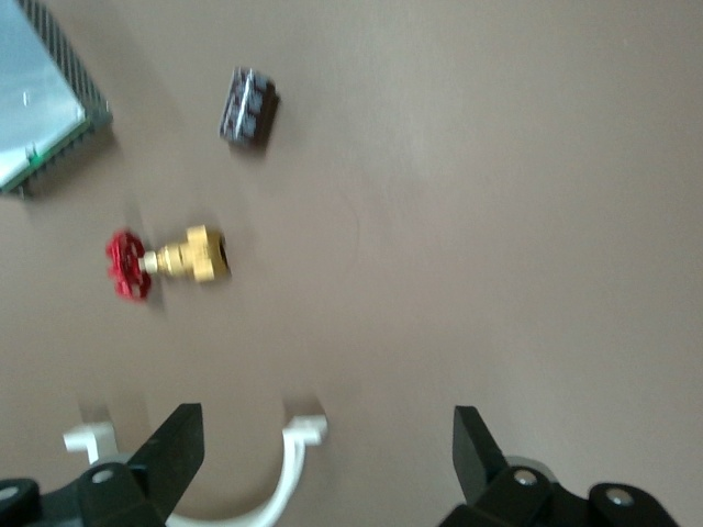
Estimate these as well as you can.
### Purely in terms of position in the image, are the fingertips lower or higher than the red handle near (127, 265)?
The fingertips are lower in the image.

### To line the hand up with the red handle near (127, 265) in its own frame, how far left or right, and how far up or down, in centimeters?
The in-plane displacement from the gripper axis to the red handle near (127, 265) amounts to 15 centimeters left and 5 centimeters up.

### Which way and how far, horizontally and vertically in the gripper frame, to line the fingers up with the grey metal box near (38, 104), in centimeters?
In the gripper's frame, pointing the fingers straight at the grey metal box near (38, 104) calls for a shift of 21 centimeters left and 16 centimeters up.

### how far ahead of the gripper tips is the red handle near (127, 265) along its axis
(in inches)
The red handle near (127, 265) is 5 inches ahead.

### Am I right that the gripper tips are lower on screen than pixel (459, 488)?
No.

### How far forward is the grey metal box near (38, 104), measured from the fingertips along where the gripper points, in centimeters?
15 centimeters in the pointing direction.

